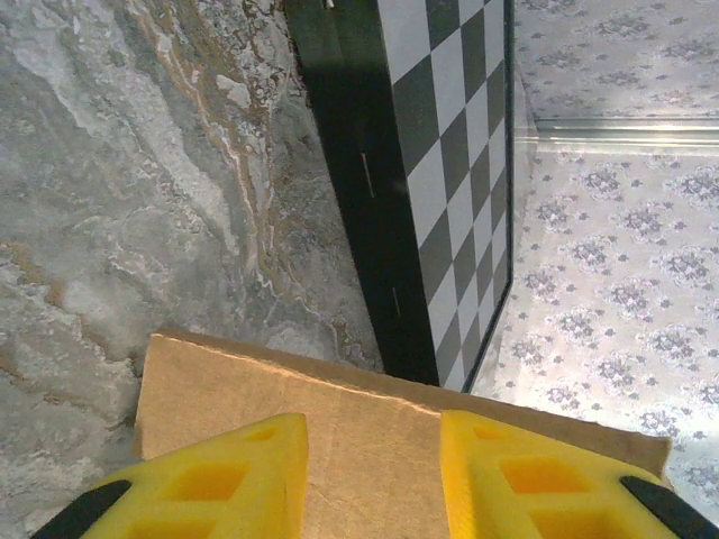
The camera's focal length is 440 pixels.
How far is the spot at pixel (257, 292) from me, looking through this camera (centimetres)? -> Somewhere near 18.1 centimetres.
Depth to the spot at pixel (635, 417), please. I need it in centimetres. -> Somewhere near 63.5 centimetres.
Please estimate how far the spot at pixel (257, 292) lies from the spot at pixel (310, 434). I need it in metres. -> Approximately 0.079 metres.
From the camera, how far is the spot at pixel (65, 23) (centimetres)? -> Depth: 10.6 centimetres.
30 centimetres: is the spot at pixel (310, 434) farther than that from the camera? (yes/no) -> No
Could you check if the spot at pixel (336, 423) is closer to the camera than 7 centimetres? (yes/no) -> No
